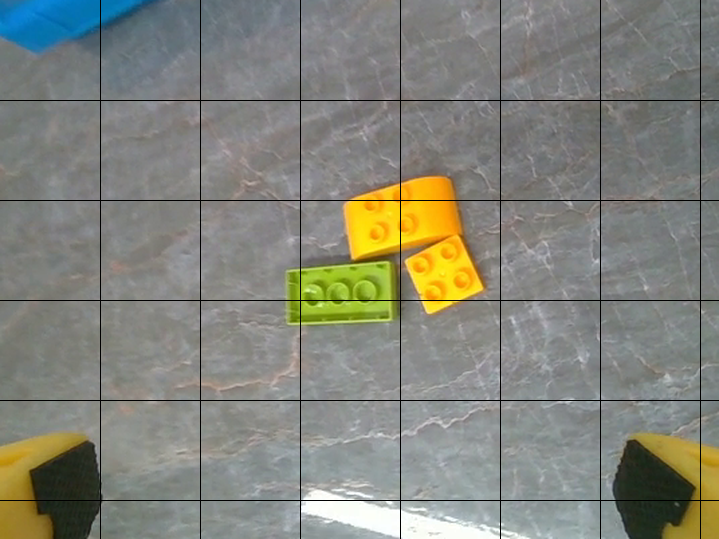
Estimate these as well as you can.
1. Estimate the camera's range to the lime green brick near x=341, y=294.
About 29.6 centimetres.
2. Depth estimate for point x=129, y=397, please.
About 36.3 centimetres.
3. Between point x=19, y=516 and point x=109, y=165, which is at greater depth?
Point x=109, y=165.
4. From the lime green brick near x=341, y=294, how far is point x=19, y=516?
About 22.7 centimetres.
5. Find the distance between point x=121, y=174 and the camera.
About 38.8 centimetres.
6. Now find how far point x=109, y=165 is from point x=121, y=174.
About 1.6 centimetres.
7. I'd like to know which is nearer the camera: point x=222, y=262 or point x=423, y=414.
Point x=423, y=414.
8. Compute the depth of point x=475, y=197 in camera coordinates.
About 27.7 centimetres.
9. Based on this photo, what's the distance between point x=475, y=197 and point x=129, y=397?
About 26.9 centimetres.
